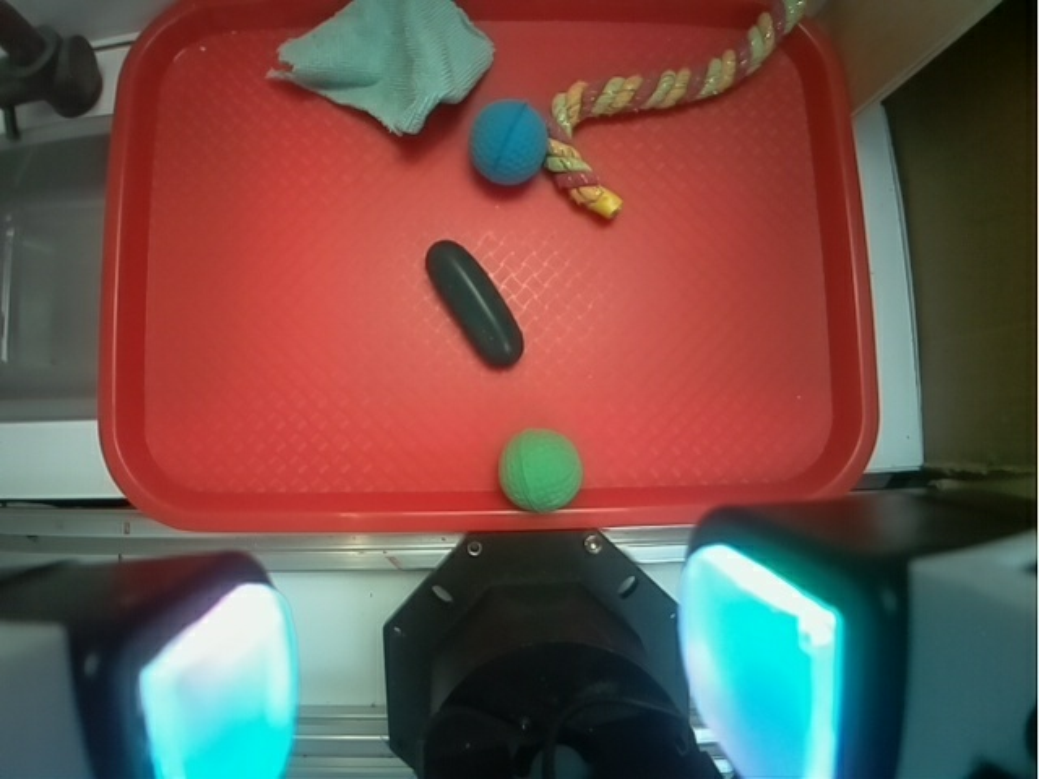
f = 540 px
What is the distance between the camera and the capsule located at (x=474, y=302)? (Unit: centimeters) Depth: 26.5 centimeters.
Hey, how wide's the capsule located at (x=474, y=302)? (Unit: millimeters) 25 millimeters
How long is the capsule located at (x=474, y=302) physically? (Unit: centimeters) About 7.2 centimeters.
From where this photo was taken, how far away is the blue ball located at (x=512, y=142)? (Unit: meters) That's 0.255 meters.
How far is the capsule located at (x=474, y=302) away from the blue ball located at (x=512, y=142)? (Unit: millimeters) About 79 millimeters, straight-line.
